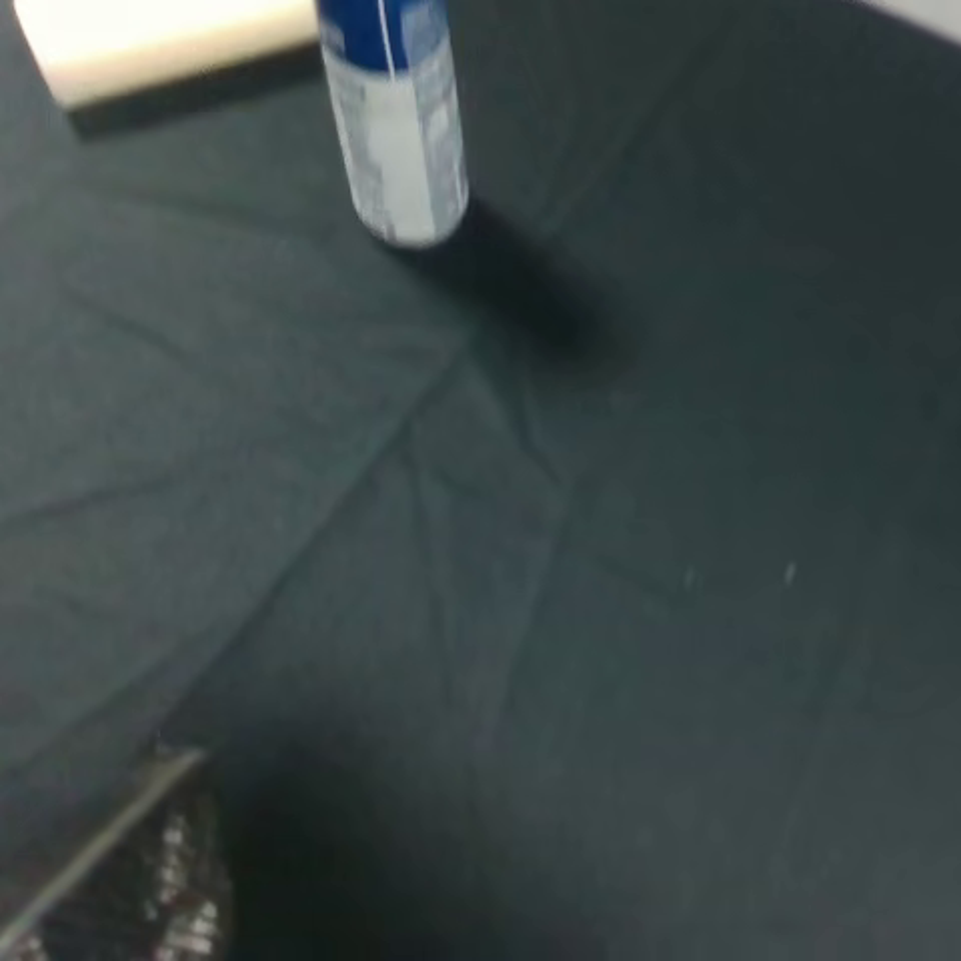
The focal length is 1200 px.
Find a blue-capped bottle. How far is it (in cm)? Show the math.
Pixel: (393, 123)
Edge pixels: (338, 128), (459, 112)
Span in pixels = √((459 - 338)² + (128 - 112)²) = 122 px
Physical span ≈ 5.1 cm
Distance from the camera = focal length × physical span / span in pixels = 1200 × 5.1 / 122 = 50.2 cm
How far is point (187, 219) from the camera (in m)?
0.55
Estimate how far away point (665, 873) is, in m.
0.43
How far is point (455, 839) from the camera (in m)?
0.43
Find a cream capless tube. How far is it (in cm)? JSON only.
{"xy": [153, 39], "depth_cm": 53.9}
